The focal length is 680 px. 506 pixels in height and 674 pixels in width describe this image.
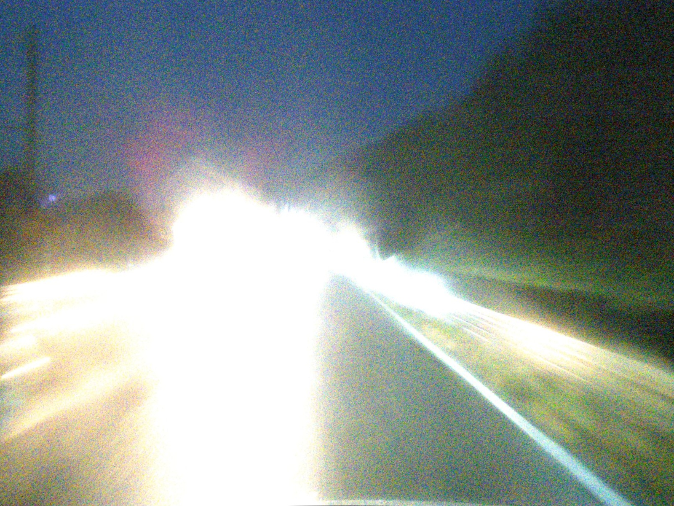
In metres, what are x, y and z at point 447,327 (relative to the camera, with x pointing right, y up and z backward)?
(2.16, -1.37, -13.18)

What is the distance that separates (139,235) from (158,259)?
3486 mm

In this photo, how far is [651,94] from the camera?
20.3 m

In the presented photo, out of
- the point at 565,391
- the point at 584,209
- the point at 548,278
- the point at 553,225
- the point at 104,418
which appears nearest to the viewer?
the point at 104,418

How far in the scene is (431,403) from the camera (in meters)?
7.18

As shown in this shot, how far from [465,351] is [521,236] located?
1394 centimetres

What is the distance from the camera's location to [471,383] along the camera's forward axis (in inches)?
329

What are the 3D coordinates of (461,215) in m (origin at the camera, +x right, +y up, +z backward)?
(6.32, 1.82, -34.45)

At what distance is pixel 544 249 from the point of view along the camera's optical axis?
1891cm

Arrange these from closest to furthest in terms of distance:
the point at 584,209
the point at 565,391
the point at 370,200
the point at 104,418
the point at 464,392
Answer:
1. the point at 104,418
2. the point at 565,391
3. the point at 464,392
4. the point at 584,209
5. the point at 370,200

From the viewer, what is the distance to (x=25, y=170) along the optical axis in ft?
79.4

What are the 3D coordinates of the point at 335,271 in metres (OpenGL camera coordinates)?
(-0.16, -2.07, -78.70)

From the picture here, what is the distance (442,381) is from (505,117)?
33.0 metres

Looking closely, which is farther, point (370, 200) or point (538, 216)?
point (370, 200)

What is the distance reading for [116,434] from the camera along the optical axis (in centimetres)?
573

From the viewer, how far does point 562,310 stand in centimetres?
1206

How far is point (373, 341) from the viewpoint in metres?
12.0

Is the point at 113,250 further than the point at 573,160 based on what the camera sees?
Yes

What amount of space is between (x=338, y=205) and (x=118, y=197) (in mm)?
55419

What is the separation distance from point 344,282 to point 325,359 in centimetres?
6910

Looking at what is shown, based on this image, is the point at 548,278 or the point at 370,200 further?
the point at 370,200

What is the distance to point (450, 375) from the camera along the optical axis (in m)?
8.59

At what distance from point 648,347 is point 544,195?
12.9 meters
